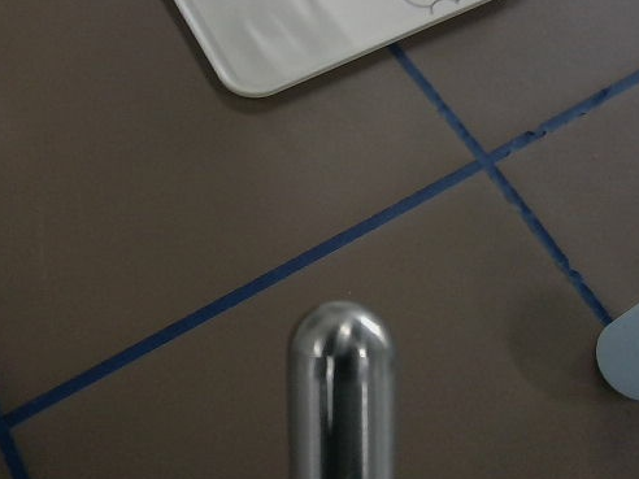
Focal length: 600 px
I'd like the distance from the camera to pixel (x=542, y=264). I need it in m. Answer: Pixel (x=542, y=264) appears at a camera distance of 0.452 metres.
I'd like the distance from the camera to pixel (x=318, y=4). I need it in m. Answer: Pixel (x=318, y=4) appears at a camera distance of 0.516 metres.
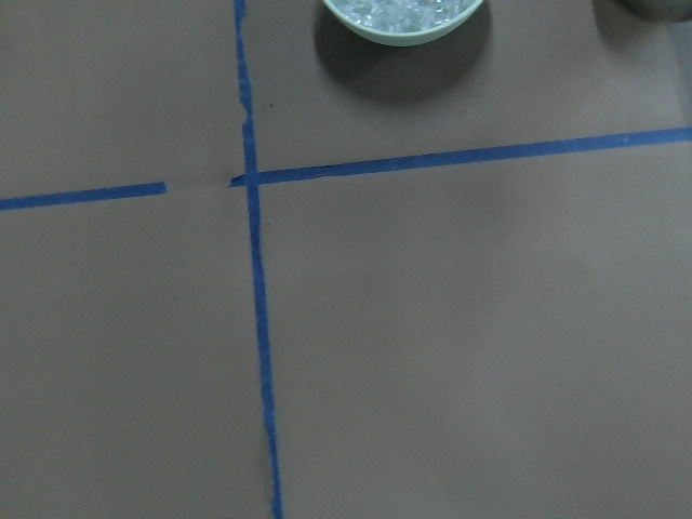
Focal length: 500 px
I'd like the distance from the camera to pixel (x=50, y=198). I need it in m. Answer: Pixel (x=50, y=198) appears at a camera distance of 0.418 metres.
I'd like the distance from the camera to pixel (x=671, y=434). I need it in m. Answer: Pixel (x=671, y=434) appears at a camera distance of 0.355 metres.
